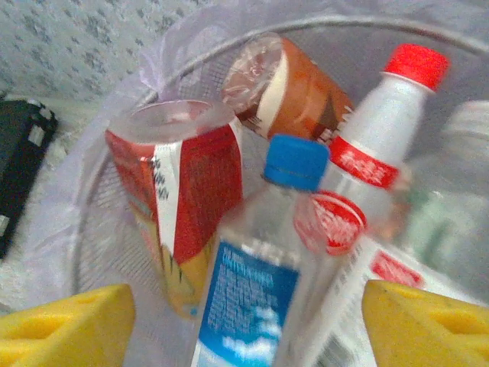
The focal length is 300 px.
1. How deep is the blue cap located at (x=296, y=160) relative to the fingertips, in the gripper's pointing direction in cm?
6.0
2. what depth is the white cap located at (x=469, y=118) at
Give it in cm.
15.1
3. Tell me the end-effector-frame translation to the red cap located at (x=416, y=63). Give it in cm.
right 9.2, up 6.3, forward 10.2
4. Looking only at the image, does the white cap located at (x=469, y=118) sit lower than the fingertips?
no
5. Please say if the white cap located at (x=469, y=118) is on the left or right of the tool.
right
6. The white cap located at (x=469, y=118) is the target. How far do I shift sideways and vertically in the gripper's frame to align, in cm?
right 11.3, up 3.8
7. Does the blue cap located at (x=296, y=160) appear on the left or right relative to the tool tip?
right
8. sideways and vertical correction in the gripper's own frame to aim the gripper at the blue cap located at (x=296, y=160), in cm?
right 2.2, up 2.3
